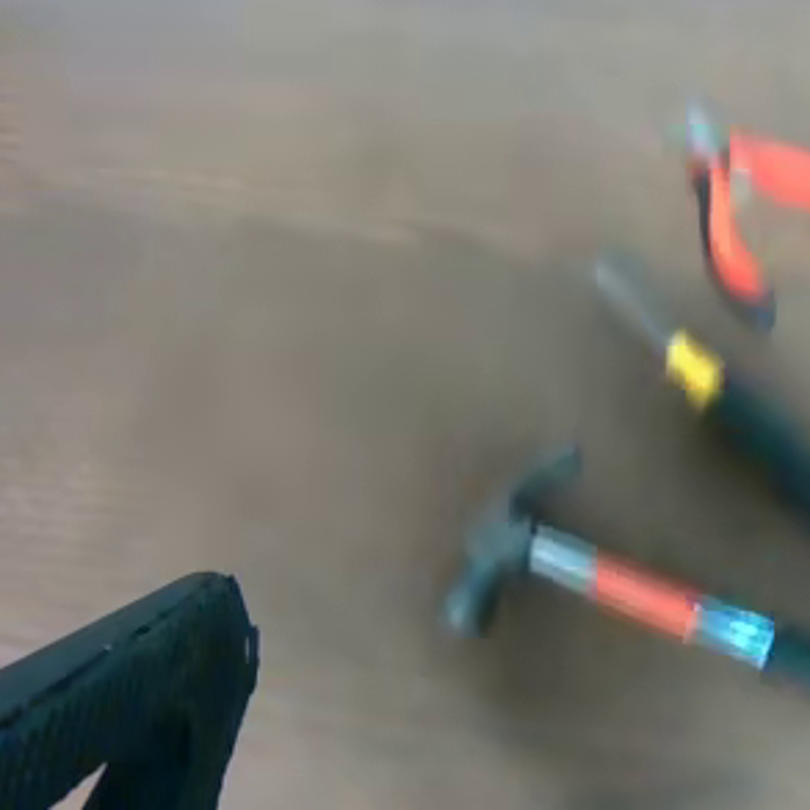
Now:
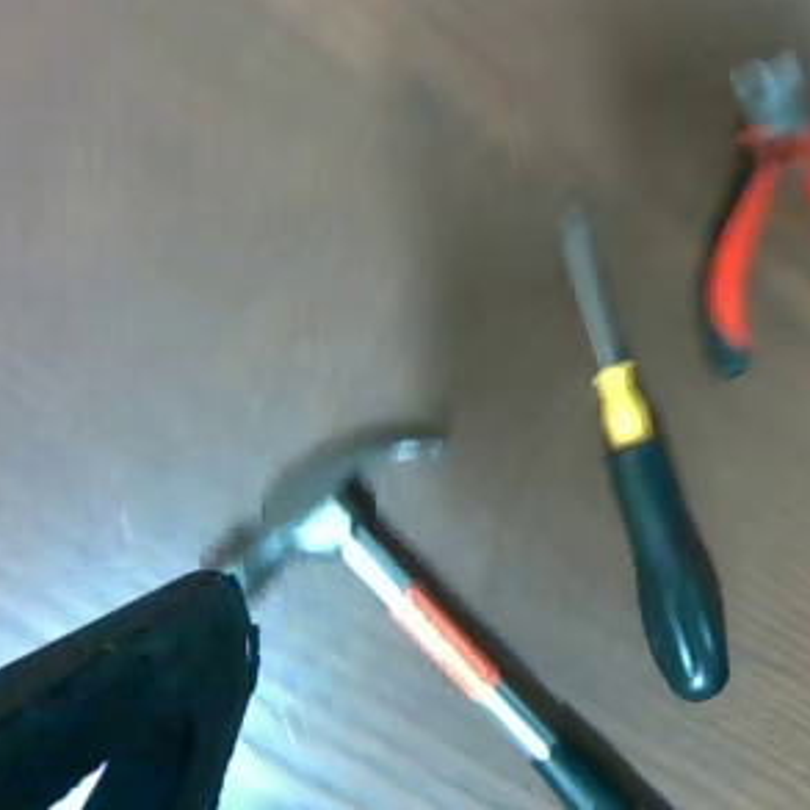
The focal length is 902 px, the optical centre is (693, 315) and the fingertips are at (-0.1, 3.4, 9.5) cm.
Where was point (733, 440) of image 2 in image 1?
[799, 371]
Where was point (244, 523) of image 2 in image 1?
[449, 568]
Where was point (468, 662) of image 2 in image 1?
[667, 599]
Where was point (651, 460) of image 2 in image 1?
[737, 400]
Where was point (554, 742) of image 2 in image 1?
[770, 638]
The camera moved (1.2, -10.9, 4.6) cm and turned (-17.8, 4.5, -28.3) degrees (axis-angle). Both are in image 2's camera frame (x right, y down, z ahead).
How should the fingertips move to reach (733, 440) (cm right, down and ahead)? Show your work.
In image 1: (799, 371)
Lens distortion: small
With the camera's turn undone = (799, 371) rotated by (17.8, -4.5, 28.3) degrees = (761, 126)
Disparity in y = 126 - 440 = -314 px
Pixels from centre = 126 - 315 = -189 px
Depth = (focal length * move down - pixels from centre * move ahead) / disparity = (902 * (-10.9) - (-189) * 4.6) / (-314) = (-9831.8 - (-869.4)) / (-314) = -8962.4 / (-314) = 28.5 cm
Right of the camera = (x - centre x) * depth / focal length = (733 - 693) * 28.5 / 902 = 1.3 cm
Down from the camera = (y - centre y) * depth / focal length = (440 - 315) * 28.5 / 902 = 3.9 cm
From the fingertips = (right, down, depth) - fingertips = (1.3, 3.9, 28.5) - (-0.1, 3.4, 9.5) = (1.4, 0.5, 19.0) cm
Is that point where the fingertips would close? no
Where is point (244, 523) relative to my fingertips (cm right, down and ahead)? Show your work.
In image 1: (449, 568)
Lens distortion: small
With the camera's turn undone = (449, 568) rotated by (17.8, -4.5, 28.3) degrees = (354, 132)
Disparity in y = 132 - 523 = -391 px
Pixels from centre = 132 - 315 = -183 px
Depth = (focal length * move down - pixels from centre * move ahead) / disparity = (902 * (-10.9) - (-183) * 4.6) / (-391) = (-9831.8 - (-841.8)) / (-391) = -8990 / (-391) = 23.0 cm
Right of the camera: about -11.6 cm
Down from the camera: about 5.4 cm
From the fingertips = (right, down, depth) - fingertips = (-11.6, 5.4, 23.0) - (-0.1, 3.4, 9.5) = (-11.5, 2.0, 13.5) cm
Is that point where the fingertips would close? no
